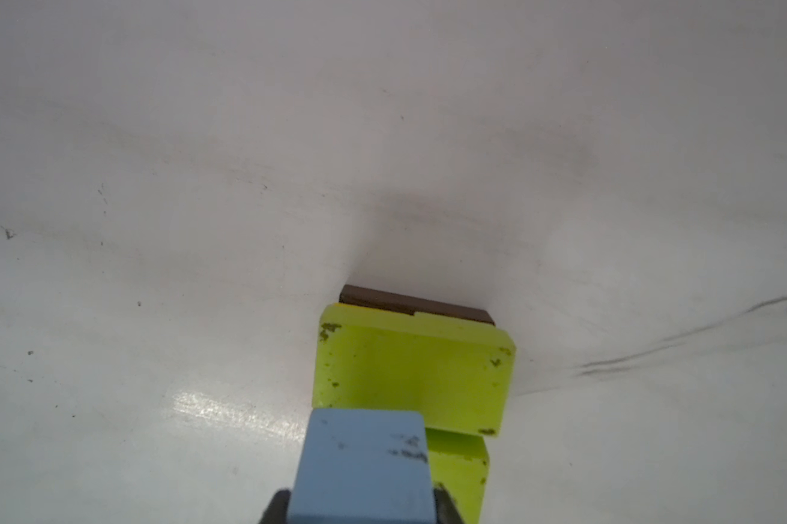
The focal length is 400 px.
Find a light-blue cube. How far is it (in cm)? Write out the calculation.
Pixel: (361, 513)
Endpoints: (288, 508), (434, 516)
Apparent span = sqrt((434 - 288)^2 + (516 - 508)^2) = 146 px
Physical span ≈ 2.9 cm
Depth = focal length * physical span / apparent span = 400 * 2.9 / 146 = 7.9 cm
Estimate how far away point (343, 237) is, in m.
0.162
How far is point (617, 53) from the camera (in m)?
0.139
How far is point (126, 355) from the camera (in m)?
0.185
